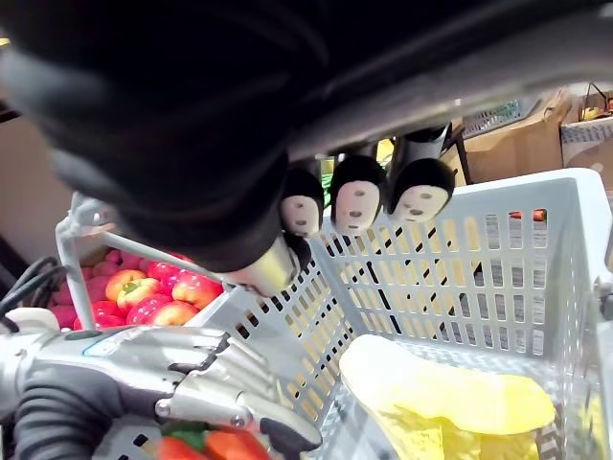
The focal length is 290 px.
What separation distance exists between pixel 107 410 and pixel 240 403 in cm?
7.5

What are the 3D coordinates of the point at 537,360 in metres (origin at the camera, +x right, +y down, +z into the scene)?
(0.225, 0.113, 0.270)

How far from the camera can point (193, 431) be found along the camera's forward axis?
0.165 m

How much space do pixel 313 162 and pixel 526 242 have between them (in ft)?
0.723

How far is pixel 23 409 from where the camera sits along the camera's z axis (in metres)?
0.149

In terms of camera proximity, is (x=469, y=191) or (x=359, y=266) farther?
(x=359, y=266)

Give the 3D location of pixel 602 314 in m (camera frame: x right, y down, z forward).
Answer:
(0.120, 0.029, 0.111)

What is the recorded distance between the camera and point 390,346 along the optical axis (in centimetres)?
29.2

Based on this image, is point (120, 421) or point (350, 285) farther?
point (350, 285)

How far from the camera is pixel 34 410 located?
0.148 m

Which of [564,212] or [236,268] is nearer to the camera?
[236,268]

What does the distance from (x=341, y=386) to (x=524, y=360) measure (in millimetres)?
186

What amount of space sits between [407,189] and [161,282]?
64.0cm

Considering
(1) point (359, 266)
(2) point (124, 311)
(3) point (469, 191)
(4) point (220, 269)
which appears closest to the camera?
(4) point (220, 269)

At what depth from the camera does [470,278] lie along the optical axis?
0.855 feet

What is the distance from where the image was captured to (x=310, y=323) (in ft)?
1.097

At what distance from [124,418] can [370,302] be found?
0.841 ft

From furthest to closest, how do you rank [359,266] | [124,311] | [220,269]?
[124,311] > [359,266] > [220,269]

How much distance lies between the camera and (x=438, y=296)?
289 mm

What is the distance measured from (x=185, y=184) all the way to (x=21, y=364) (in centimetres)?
20.1

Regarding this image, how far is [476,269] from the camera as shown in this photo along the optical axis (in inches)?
10.04

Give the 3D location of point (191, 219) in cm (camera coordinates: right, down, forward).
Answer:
(-2.4, -0.5, 6.3)

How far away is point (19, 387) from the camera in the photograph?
0.525 feet
